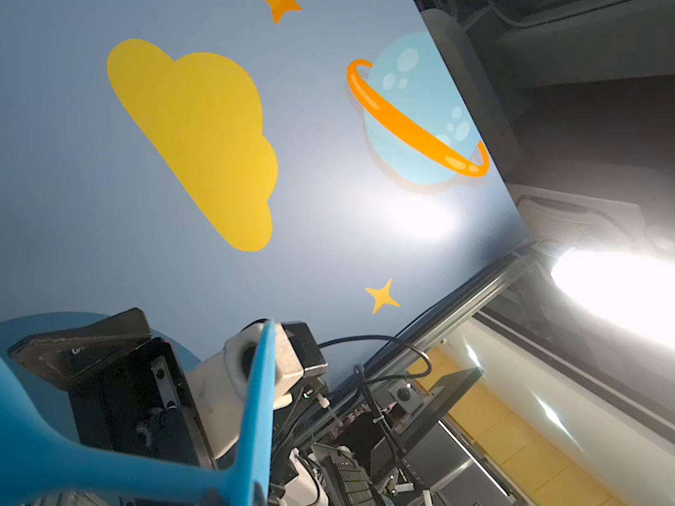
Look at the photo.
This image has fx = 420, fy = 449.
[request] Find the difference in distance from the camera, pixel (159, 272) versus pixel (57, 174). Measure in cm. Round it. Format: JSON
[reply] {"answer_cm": 10}
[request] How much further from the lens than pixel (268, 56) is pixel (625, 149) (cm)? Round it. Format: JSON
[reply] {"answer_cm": 221}
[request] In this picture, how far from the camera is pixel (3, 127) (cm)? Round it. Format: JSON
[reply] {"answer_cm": 50}
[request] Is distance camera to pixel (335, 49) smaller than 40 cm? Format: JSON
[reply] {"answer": false}
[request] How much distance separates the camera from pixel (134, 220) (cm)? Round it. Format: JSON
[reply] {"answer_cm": 61}
